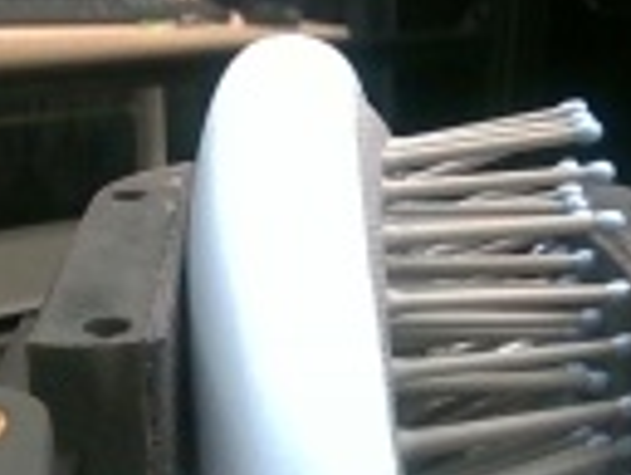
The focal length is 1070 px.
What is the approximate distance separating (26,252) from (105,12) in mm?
473

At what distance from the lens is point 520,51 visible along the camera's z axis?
1621mm

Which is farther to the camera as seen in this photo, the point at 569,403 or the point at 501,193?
the point at 501,193

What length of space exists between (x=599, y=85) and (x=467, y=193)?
5.250ft

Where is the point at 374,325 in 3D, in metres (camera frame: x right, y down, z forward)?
(0.005, 0.008, 0.091)

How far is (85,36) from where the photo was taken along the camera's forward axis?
144.9cm

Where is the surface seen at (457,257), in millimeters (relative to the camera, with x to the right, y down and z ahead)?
(15, 2, 110)

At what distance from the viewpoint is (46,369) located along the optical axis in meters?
0.084

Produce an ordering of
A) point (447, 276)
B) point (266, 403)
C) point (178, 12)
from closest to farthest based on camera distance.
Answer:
1. point (266, 403)
2. point (447, 276)
3. point (178, 12)

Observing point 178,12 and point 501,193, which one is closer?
point 501,193

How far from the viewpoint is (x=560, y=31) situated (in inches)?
66.94

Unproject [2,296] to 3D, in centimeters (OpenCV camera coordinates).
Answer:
(-54.4, 10.4, 185.1)

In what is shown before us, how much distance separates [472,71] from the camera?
1.651 meters

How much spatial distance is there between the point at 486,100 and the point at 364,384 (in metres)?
1.601

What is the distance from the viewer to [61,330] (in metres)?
0.086

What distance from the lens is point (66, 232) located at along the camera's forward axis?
1.910 meters

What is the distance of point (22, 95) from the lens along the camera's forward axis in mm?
1199

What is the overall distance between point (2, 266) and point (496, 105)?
875 mm

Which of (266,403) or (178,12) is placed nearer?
(266,403)

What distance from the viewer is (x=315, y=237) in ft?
0.309

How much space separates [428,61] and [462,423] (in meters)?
1.517

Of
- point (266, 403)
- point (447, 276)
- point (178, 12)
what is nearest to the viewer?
point (266, 403)
